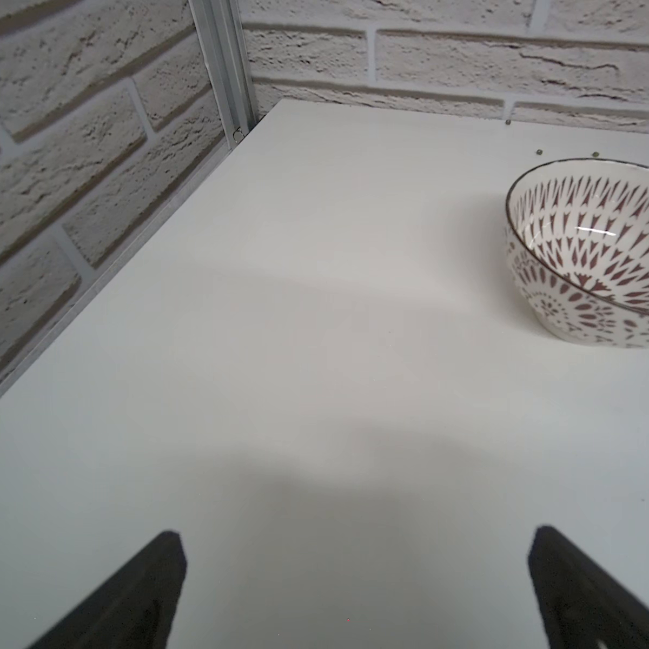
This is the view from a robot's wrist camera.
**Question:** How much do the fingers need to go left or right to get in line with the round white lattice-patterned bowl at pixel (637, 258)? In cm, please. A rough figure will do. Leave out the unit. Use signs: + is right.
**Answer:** 16

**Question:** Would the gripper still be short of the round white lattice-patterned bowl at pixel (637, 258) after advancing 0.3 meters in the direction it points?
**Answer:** no

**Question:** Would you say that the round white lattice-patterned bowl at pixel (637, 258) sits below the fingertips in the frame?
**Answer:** no

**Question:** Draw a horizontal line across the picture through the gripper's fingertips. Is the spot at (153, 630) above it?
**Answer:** no

